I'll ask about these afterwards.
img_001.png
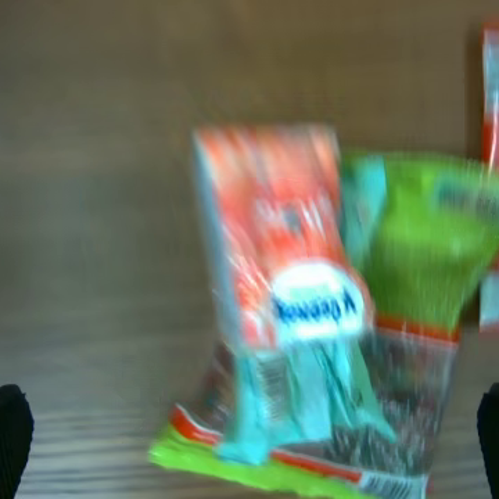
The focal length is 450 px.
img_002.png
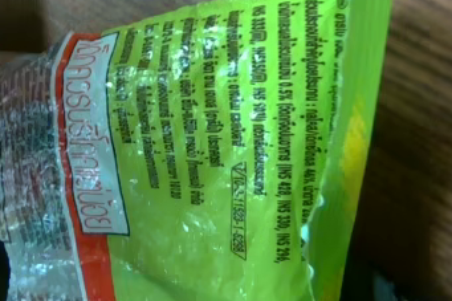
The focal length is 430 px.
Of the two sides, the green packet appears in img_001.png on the right.
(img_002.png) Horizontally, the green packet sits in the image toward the left.
